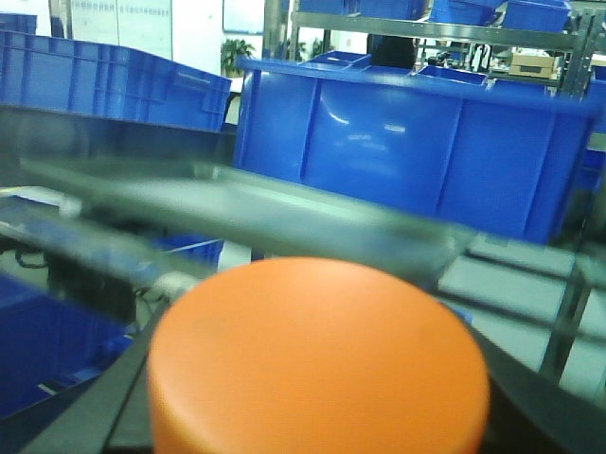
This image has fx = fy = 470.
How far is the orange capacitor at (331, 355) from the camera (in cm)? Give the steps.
Actual span ≈ 5.4 cm
Opposite edges: (148, 355), (483, 355)
Apparent span = 483 - 148 = 335 px
Distance from the camera = focal length * actual span / apparent span = 470 * 5.4 / 335 = 7.6 cm
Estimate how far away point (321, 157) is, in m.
0.65
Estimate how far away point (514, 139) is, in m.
0.55
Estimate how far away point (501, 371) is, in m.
0.09
